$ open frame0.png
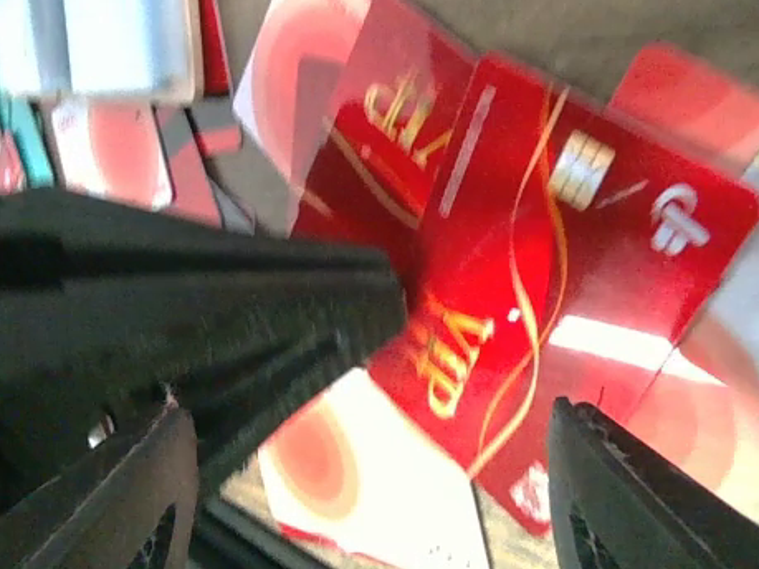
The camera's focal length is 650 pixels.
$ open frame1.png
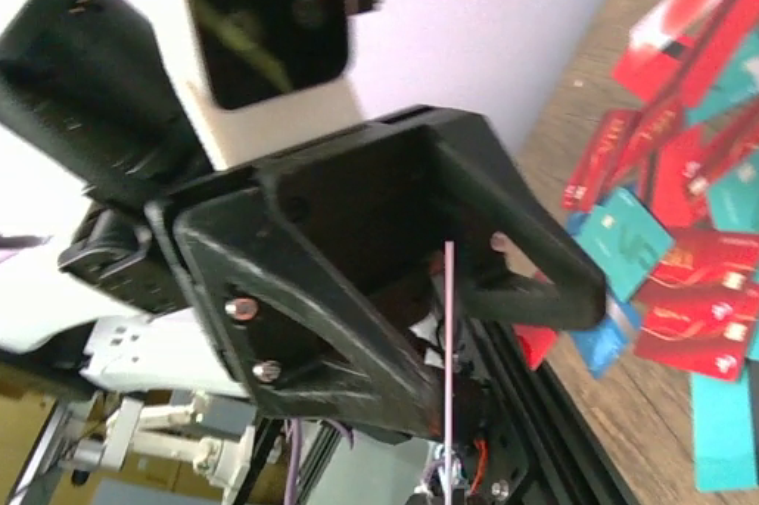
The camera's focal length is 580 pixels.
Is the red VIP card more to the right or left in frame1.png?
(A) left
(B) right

(B) right

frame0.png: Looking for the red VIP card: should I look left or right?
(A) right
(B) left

(A) right

